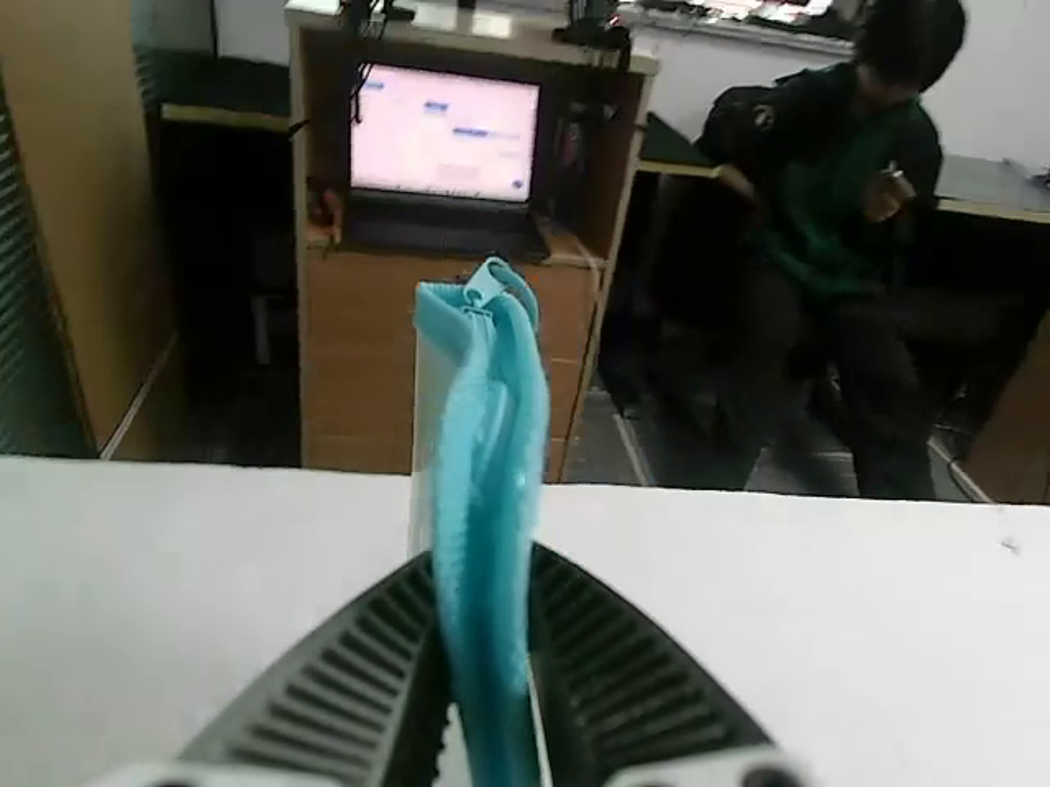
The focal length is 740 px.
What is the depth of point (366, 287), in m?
1.17
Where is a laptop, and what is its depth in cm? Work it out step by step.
Position in the image: (443, 143)
Endpoints: (350, 155), (531, 169)
Span in pixels = sqrt((531 - 350)^2 + (169 - 155)^2) = 182 px
Real span ≈ 32.2 cm
Distance = focal length * real span / span in pixels = 740 * 32.2 / 182 = 130.9 cm
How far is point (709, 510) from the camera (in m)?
0.50
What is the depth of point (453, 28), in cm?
110.5
